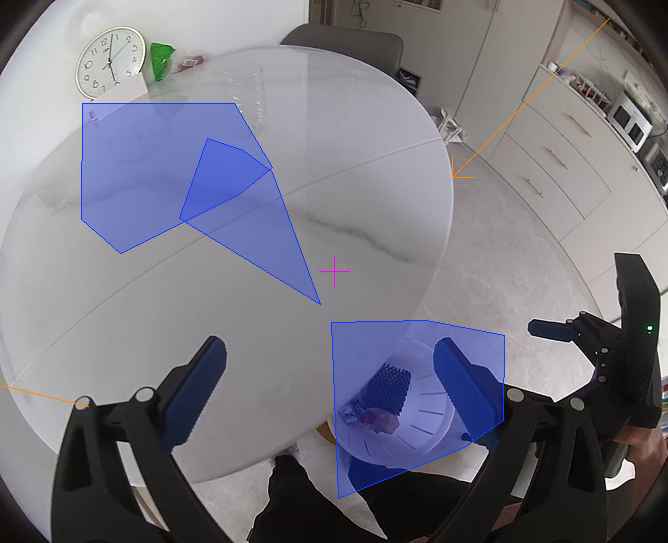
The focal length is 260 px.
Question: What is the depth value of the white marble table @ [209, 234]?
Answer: 27.9 cm from the camera.

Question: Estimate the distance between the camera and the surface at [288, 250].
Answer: About 27.8 cm from the camera.

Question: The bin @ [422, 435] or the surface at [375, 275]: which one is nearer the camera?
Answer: The surface at [375, 275] is in front.

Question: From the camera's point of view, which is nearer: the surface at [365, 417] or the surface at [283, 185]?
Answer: That would be the surface at [283, 185].

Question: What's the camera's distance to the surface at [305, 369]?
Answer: 22.9 cm from the camera.

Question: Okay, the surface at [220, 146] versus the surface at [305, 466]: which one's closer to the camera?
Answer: The surface at [220, 146] is in front.

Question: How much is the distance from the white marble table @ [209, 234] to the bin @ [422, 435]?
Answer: Somewhere around 52.5 cm.

